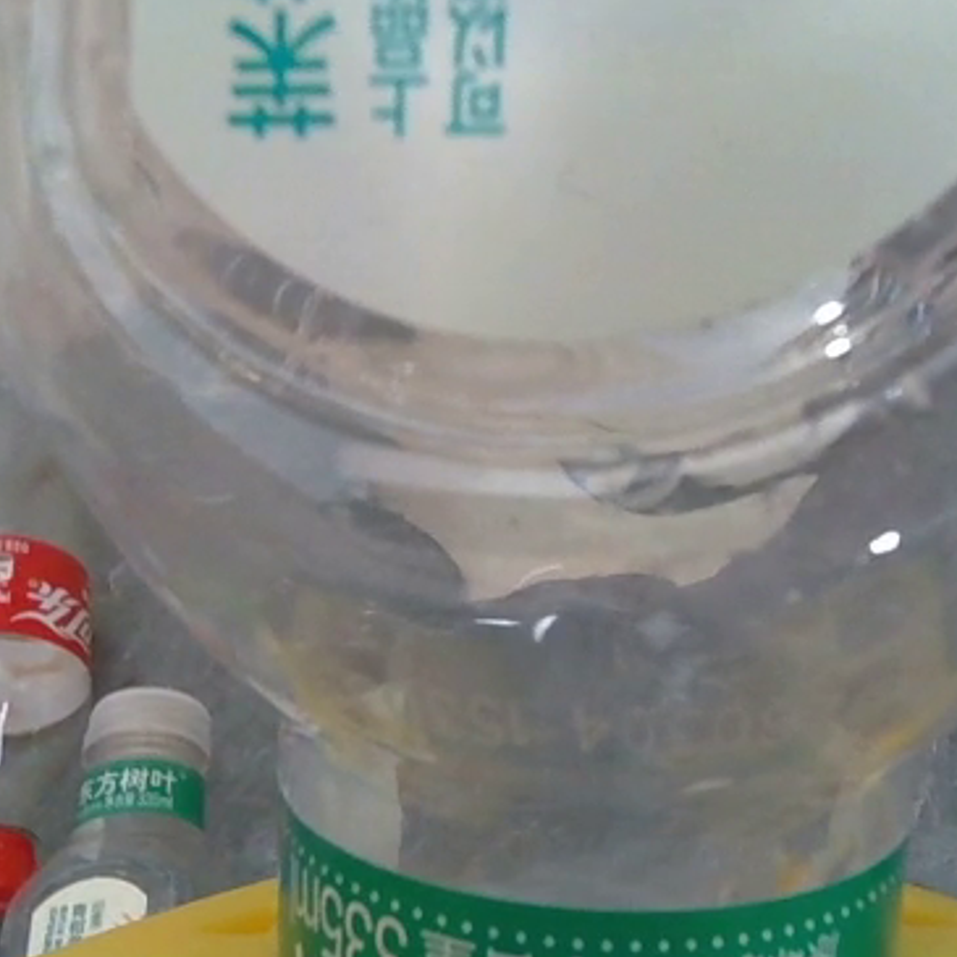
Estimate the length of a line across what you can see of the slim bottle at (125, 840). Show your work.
Physical span ≈ 4.1 cm
Endpoints: (76, 820), (199, 871)
Span in the image = √((199 - 76)² + (871 - 820)²) = 133 px
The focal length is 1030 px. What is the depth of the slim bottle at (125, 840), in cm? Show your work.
Distance = focal length · physical span / span in the image = 1030 · 4.1 / 133 = 31.8 cm
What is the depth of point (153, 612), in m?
0.424
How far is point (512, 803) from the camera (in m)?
0.058
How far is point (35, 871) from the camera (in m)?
0.325
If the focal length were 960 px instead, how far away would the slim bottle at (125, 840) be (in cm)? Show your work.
Distance = focal length · physical span / span in the image = 960 · 4.1 / 133 = 29.6 cm
